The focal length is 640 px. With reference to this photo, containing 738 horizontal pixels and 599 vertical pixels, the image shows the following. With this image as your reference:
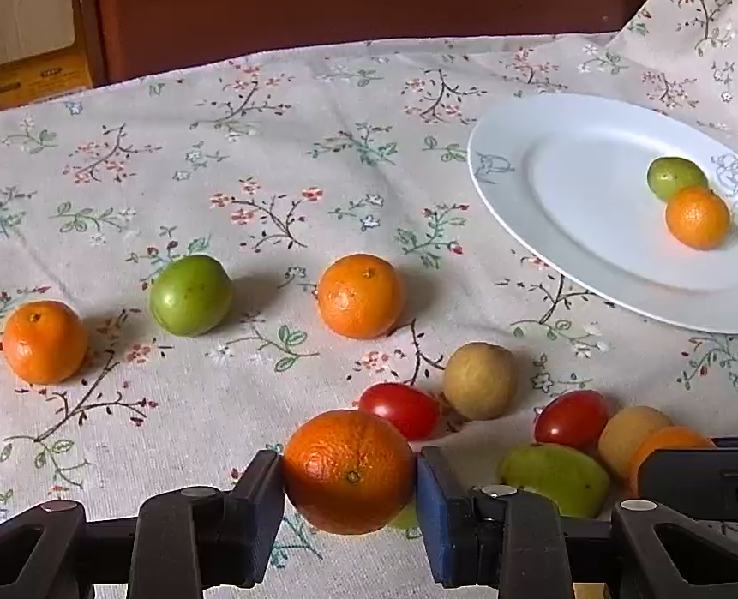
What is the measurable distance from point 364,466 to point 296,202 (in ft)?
0.614

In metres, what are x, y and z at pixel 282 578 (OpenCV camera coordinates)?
(-0.025, 0.083, 0.177)

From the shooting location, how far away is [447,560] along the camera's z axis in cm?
10.6

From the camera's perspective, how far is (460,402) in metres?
0.214

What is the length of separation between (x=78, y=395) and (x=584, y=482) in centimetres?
17.8

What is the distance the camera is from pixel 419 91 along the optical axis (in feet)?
1.270

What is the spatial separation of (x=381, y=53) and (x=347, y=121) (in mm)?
84

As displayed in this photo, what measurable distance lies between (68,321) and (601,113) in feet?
1.090

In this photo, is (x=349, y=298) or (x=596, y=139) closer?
(x=349, y=298)

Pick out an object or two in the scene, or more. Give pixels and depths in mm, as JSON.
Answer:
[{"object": "small orange", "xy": [695, 218], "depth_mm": 288}, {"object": "cardboard box", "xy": [9, 34], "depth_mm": 427}, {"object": "white plate", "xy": [593, 266], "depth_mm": 272}, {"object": "green fruit", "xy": [677, 176], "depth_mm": 312}]

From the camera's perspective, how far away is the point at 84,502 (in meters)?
0.187

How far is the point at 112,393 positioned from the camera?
8.65 inches

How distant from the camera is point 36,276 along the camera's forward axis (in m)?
0.261

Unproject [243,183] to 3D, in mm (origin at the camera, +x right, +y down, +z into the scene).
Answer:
(-64, -59, 318)

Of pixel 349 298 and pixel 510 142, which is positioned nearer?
pixel 349 298

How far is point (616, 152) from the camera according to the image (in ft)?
1.188

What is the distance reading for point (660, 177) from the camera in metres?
0.318
